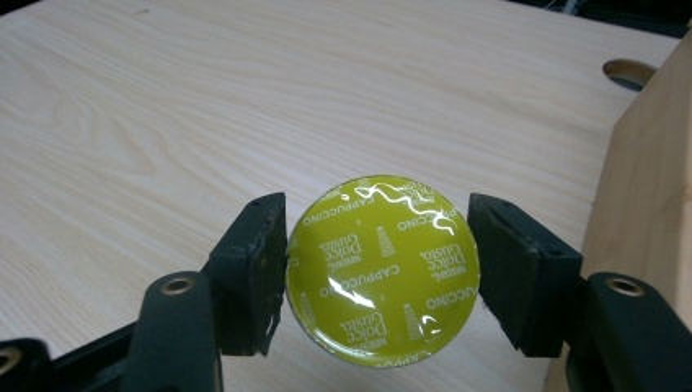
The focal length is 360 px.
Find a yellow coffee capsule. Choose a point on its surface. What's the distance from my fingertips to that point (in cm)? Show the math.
Where the fingertips would meet: at (373, 223), depth ≈ 11.2 cm
Yellow coffee capsule: at (382, 273), depth ≈ 8.0 cm
Ahead = object depth - fingertip depth = 8.0 - 11.2 = -3.2 cm
Right of the fingertips ≈ 0.0 cm
Down from the fingertips ≈ 0.9 cm
Distance = √(ahead² + right² + down²) = √((-3.2)² + 0.0² + 0.9²) = 3.3 cm
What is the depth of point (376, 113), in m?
0.26
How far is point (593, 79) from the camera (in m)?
0.29
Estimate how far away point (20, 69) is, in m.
0.30
